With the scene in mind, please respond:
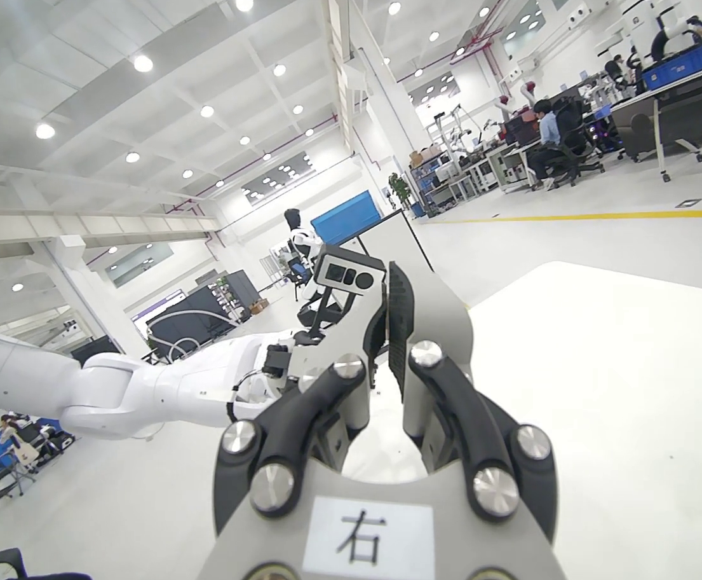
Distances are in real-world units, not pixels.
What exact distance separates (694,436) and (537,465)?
0.904 feet

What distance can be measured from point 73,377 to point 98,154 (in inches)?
240.04

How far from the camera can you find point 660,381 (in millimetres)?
259

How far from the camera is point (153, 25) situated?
3207mm

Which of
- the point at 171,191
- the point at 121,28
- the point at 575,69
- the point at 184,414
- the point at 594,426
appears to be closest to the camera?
the point at 594,426

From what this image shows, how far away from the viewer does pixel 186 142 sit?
5607 millimetres

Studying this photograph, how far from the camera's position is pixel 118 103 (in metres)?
4.069

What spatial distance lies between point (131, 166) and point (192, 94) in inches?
71.77

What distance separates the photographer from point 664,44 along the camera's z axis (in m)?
2.316

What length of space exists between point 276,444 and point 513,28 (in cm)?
865.2

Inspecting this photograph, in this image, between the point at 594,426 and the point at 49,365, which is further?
the point at 49,365

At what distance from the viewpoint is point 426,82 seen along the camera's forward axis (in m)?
6.454

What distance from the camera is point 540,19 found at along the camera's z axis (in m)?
5.220

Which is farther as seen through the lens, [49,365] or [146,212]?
[146,212]

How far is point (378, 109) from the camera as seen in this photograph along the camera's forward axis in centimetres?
577.9

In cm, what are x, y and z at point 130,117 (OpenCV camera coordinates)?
(-330.8, -258.9, 447.8)

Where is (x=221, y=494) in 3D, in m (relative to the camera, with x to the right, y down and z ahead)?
(-0.030, 0.047, 0.072)

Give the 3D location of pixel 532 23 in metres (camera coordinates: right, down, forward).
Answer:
(3.621, -5.324, 5.381)

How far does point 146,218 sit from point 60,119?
2940 millimetres

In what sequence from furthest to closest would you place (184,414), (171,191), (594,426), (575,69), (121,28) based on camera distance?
(171,191), (575,69), (121,28), (184,414), (594,426)

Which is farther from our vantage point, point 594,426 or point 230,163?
point 230,163

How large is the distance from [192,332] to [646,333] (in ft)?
21.828

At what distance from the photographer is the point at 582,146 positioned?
153.94 inches
